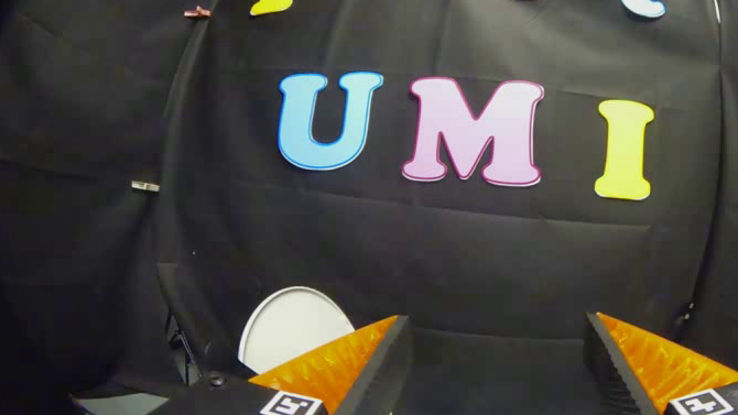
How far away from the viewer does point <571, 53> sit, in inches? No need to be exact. About 31 inches.
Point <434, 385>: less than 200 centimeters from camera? Yes.
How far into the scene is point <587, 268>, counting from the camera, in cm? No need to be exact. About 82 centimeters.
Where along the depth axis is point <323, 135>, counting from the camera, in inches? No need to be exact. About 41 inches.
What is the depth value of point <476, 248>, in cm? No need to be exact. About 92 centimeters.
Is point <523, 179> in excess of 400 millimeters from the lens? Yes.
